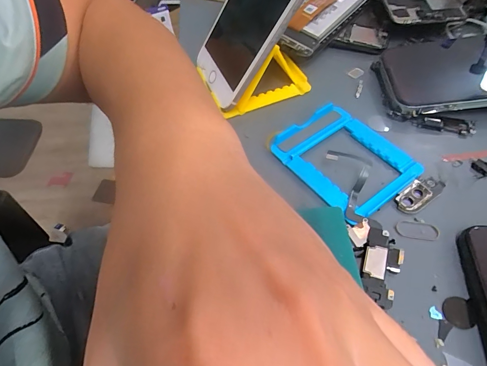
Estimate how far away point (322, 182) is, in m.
0.220
